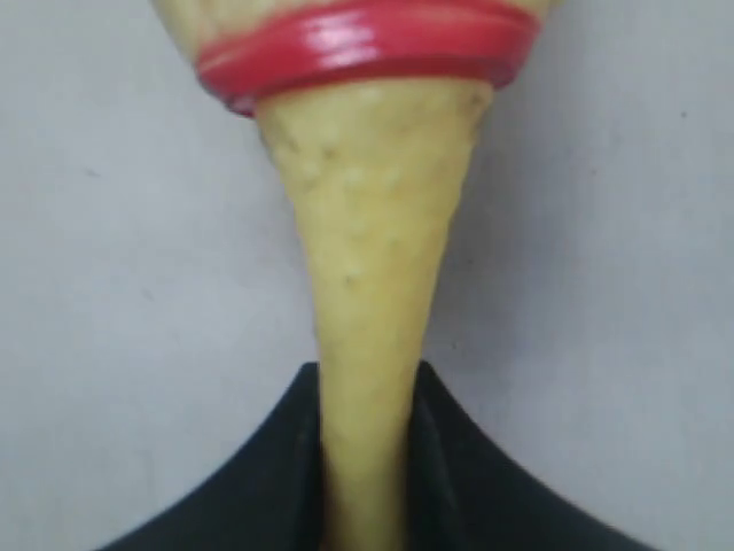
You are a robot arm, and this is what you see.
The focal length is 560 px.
I'd like to know how much farther the surface at (600,113) is than the surface at (276,513) from where the camera is. (in millimeters) Use a full sentence.

Subtracting the depth of the surface at (276,513) from that of the surface at (600,113) gives 90 millimetres.

How far off is the surface at (32,472) from whoever took this picture in millimeters? Use a full sentence.

From the viewpoint of this photo, the surface at (32,472) is 200 millimetres away.

What's the camera's distance to the surface at (602,223) in millimeters? Use a full sentence.

The camera sees the surface at (602,223) at a depth of 163 millimetres.

